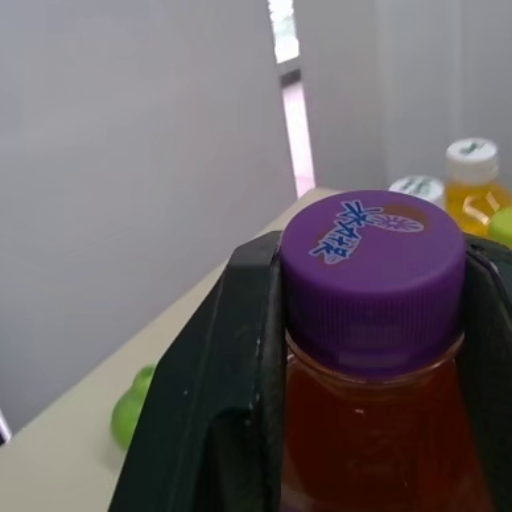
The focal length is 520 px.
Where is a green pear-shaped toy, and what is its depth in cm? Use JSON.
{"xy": [128, 407], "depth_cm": 48.0}
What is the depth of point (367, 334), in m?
0.075
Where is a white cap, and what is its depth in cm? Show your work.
Pixel: (471, 156)
Edge pixels: (448, 161), (498, 161)
Size in pixels = 498 − 448 = 50 px
Real size ≈ 2.7 cm
Distance = focal length × real size / size in pixels = 520 × 2.7 / 50 = 28.1 cm
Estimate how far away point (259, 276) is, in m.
0.077
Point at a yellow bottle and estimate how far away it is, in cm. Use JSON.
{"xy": [474, 195], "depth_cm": 29.6}
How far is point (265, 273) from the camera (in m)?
0.077
